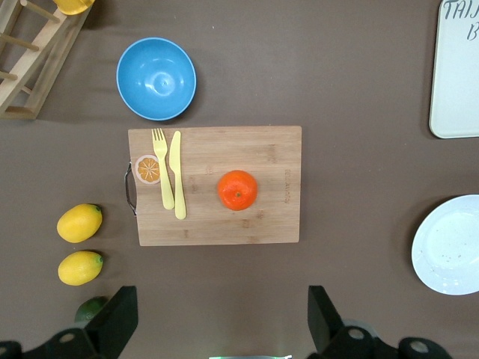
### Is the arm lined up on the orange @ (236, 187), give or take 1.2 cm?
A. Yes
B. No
B.

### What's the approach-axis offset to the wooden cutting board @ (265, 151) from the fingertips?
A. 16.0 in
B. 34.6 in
A.

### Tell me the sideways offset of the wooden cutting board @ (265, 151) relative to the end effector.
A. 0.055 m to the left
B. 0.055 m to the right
B.

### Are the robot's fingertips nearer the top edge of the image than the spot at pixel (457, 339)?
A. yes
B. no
A.

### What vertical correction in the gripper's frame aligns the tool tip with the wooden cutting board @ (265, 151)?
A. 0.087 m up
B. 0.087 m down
A.

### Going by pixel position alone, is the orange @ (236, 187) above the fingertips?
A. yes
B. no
A.

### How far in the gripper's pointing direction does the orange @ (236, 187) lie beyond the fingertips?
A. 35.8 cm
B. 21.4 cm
A.

